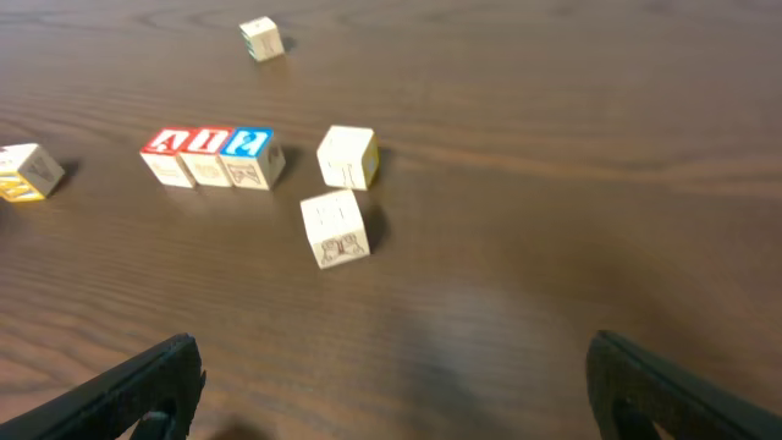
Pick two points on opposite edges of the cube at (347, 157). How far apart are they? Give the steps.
True span ≈ 4.2 cm
Edges: (318, 157), (378, 157)
Span in pixels = 378 − 318 = 60 px
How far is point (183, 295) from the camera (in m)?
0.228
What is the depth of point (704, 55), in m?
0.334
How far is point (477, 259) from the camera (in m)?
0.224
